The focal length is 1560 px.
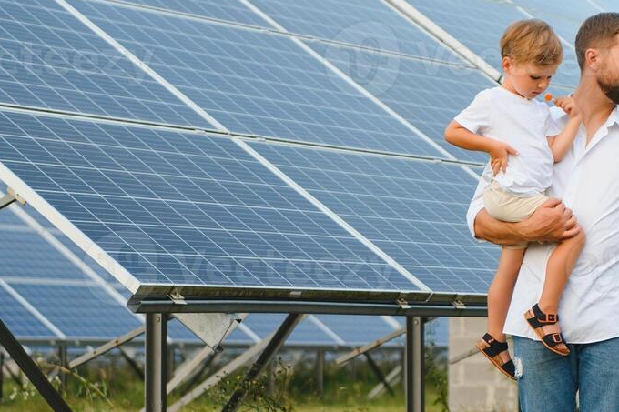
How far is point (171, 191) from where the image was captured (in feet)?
20.8

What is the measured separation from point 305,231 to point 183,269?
98 cm

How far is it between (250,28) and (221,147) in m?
1.84

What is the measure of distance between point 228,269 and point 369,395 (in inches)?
543

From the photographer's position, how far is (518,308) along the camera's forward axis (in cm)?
486

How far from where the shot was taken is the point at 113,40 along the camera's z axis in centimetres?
758

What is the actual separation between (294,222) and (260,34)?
2.35 metres

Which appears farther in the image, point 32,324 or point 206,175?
point 32,324

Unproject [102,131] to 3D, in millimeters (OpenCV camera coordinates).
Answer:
(-865, -310, 6644)

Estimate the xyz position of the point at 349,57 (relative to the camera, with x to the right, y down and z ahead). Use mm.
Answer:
(230, -852, 9034)

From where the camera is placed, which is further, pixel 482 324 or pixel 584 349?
pixel 482 324

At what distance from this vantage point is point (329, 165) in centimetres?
748

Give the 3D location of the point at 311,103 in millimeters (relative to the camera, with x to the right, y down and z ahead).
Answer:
(14, -531, 8129)

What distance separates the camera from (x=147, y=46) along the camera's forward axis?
7744 mm

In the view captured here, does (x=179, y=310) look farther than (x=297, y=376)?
No

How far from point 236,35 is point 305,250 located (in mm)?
2383

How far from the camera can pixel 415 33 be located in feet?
32.9

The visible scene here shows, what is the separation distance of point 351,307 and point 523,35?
182 centimetres

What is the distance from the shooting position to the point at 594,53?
4905mm

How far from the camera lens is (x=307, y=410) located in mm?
16201

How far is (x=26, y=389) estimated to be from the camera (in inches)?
378

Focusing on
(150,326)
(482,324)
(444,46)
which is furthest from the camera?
(482,324)

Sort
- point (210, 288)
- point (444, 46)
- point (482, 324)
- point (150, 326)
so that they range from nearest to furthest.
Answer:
point (210, 288), point (150, 326), point (444, 46), point (482, 324)
